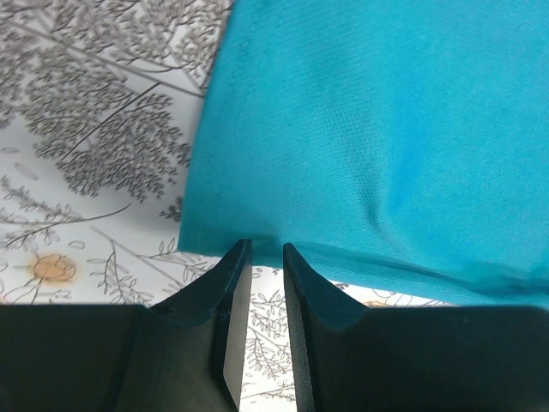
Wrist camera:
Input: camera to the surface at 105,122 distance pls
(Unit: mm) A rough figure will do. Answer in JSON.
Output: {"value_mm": 128}
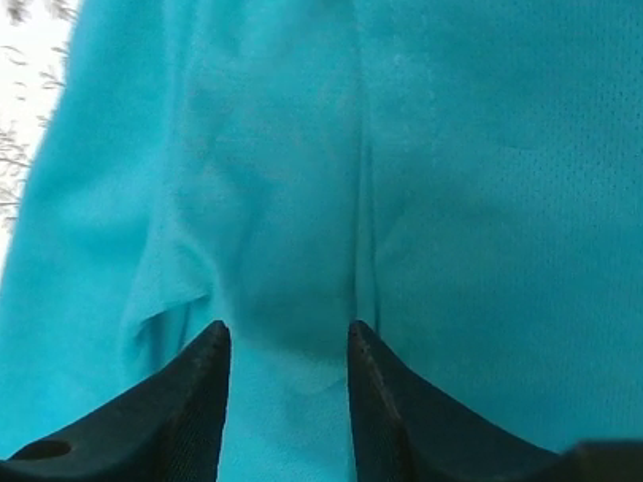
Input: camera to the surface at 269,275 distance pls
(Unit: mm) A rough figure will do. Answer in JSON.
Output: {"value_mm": 164}
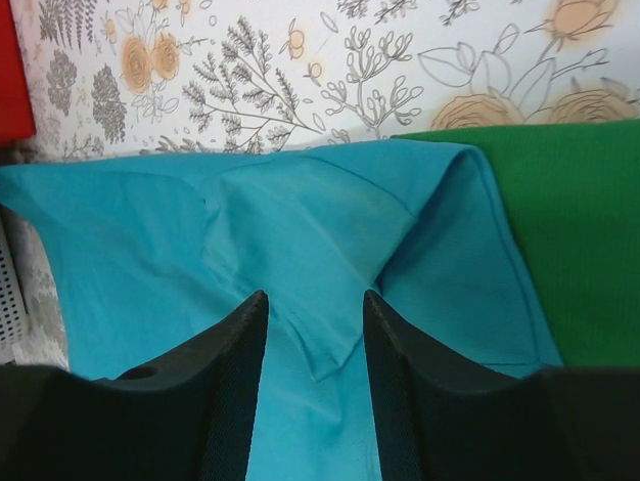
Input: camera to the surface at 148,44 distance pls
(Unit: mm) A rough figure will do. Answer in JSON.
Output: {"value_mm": 288}
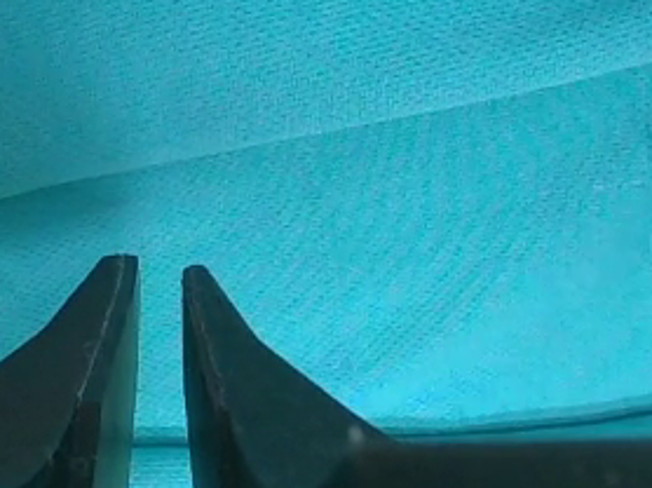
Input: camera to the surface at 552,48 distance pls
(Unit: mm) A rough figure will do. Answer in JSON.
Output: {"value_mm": 174}
